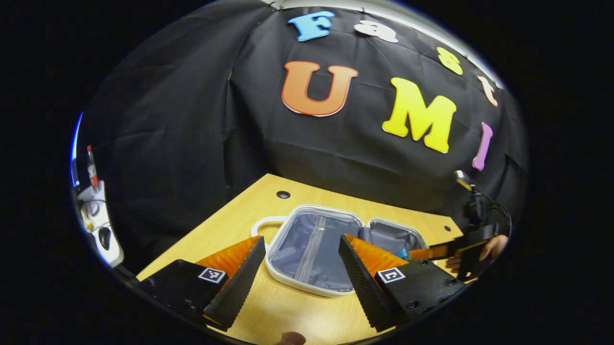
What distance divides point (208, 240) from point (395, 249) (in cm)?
49.5

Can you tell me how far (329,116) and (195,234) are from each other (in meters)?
0.624

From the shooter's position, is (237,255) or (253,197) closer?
(237,255)

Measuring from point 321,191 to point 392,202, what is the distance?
1.118 feet

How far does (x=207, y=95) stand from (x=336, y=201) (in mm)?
716

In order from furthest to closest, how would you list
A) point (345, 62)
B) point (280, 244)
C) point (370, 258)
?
1. point (345, 62)
2. point (280, 244)
3. point (370, 258)

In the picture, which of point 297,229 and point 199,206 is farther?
point 199,206

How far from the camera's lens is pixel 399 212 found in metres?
0.569

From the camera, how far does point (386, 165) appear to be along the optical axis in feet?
1.838

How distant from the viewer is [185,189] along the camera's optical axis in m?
0.491

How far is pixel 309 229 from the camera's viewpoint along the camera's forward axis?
0.340 meters

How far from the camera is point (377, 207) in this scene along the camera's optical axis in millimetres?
581

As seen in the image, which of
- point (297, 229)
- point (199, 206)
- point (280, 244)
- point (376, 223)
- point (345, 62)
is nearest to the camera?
point (280, 244)

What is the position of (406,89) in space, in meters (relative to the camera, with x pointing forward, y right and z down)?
(0.425, 0.408, -0.393)

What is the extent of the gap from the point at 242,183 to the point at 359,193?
556 millimetres

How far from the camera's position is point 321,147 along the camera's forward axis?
599 millimetres

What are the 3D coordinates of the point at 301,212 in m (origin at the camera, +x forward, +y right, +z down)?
(0.375, -0.012, 0.109)

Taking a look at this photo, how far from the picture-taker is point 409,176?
0.545 m

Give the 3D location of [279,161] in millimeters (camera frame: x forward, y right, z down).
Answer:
(661, -118, -65)

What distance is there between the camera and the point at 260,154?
2.172 feet

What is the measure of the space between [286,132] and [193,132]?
389 millimetres

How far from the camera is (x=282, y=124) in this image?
597 millimetres
